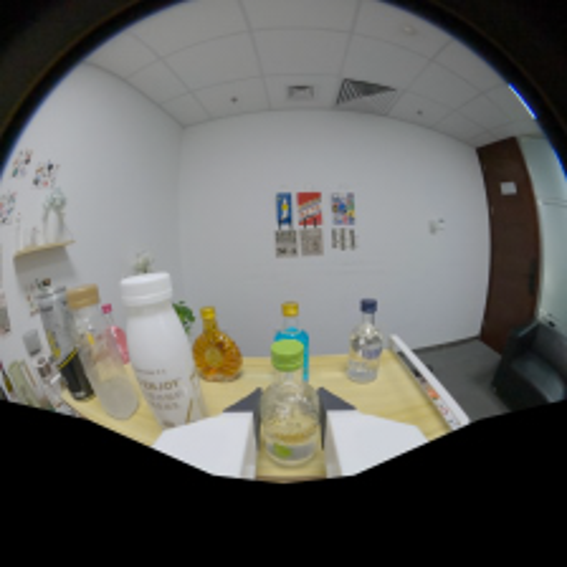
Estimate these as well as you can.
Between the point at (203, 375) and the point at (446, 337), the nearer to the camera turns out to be the point at (203, 375).
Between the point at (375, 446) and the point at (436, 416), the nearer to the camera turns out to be the point at (375, 446).
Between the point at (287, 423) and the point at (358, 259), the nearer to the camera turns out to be the point at (287, 423).
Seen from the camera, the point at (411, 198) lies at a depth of 173.2 centimetres.
